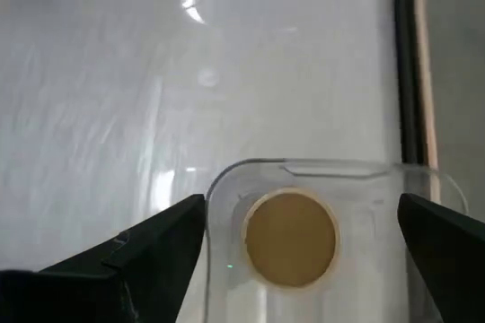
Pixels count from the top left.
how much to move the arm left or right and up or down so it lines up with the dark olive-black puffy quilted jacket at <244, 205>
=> No dark olive-black puffy quilted jacket in view, so I can't say.
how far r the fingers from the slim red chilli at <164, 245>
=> This photo doesn't show any slim red chilli.
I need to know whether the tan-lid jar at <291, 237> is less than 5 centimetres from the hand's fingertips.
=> No
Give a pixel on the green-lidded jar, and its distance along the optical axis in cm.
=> I can't see the green-lidded jar here.
